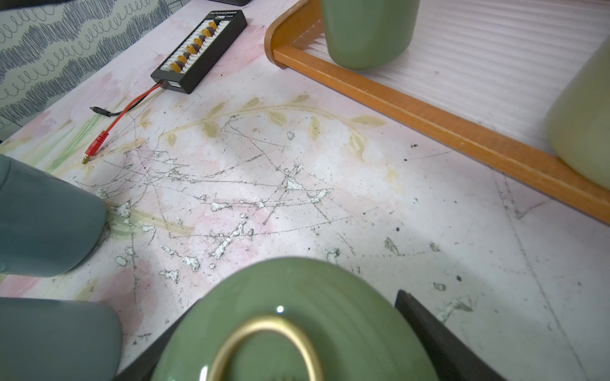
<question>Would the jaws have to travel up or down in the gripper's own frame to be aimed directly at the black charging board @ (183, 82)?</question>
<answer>Up.</answer>
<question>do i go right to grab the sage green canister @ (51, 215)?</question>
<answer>No.</answer>
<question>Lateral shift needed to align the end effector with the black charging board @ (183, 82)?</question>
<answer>5.9 inches left.</answer>
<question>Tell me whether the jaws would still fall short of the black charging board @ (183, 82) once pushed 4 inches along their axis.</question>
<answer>Yes.</answer>
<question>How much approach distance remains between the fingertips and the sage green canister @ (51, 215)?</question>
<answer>Around 3.1 inches.</answer>
